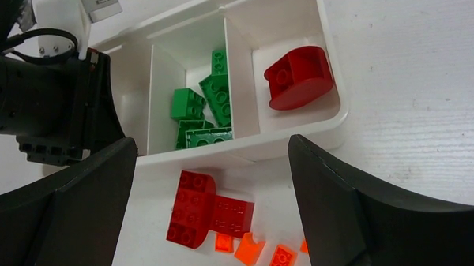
Is pulling the green brick at <188, 104> to the left in the photo a way to move it away from the red block at <299, 78>?
Answer: yes
After turning the image a quarter turn clockwise, would the green brick at <188, 104> sit above or below the red block at <299, 78>?
Answer: above
